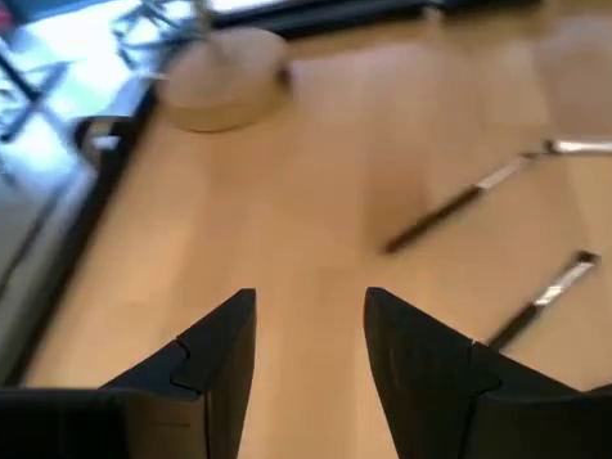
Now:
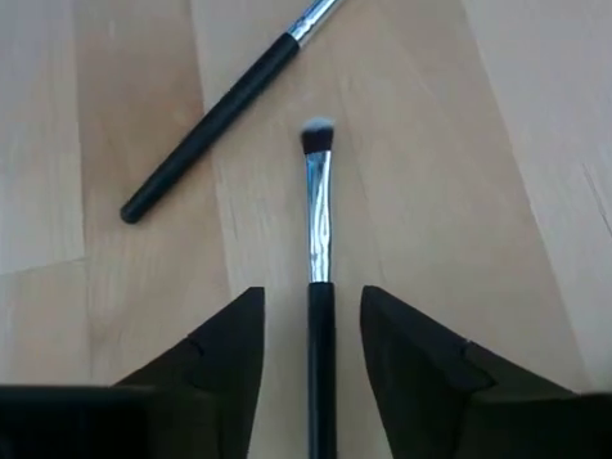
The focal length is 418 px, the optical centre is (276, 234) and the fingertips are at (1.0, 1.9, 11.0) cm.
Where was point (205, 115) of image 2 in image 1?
[426, 211]
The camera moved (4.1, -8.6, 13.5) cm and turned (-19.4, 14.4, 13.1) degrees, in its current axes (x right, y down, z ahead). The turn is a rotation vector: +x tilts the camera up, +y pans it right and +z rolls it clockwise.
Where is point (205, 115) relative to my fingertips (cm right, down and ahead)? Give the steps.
In image 1: (426, 211)
Lens distortion: small
Corrected for the turn = (426, 211) rotated by (19.4, -14.4, -13.1) degrees = (297, 43)
Shift in x = 297 − 205 = 92 px
Pixels from centre = 297 − 276 = 21 px
Depth = (focal length × move right − pixels from centre × move ahead) ÷ shift = (418 × 4.1 − 21 × 13.5) ÷ 92 = (1713.8 − 283.5) ÷ 92 = 1430.3 ÷ 92 = 15.5 cm
Right of the camera = (x − centre x) × depth ÷ focal length = (205 − 276) × 15.5 ÷ 418 = -2.6 cm
Down from the camera = (y − centre y) × depth ÷ focal length = (115 − 234) × 15.5 ÷ 418 = -4.4 cm
From the fingertips = (right, down, depth) − fingertips = (-2.6, -4.4, 15.5) − (1.0, 1.9, 11.0) = (-3.6, -6.3, 4.5) cm
Between the fingers? no
